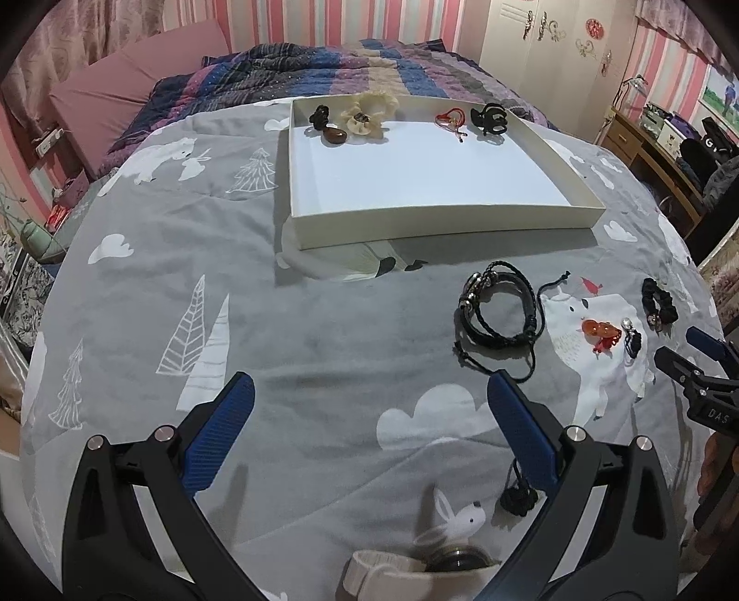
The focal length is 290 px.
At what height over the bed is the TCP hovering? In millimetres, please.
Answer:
33
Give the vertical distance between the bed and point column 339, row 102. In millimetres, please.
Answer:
25
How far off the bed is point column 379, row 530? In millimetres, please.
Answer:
0
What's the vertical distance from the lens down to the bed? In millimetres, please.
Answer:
162
